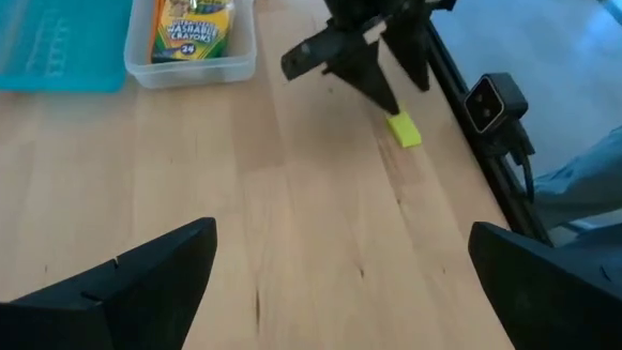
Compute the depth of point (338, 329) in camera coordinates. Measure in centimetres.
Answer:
26.4 cm
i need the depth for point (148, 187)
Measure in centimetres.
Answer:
31.6 cm
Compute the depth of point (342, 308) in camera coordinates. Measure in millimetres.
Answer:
272 mm
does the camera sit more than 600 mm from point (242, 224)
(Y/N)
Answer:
N
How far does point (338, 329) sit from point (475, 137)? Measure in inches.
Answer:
9.1 in
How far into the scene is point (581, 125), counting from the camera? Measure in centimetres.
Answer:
140.0 cm
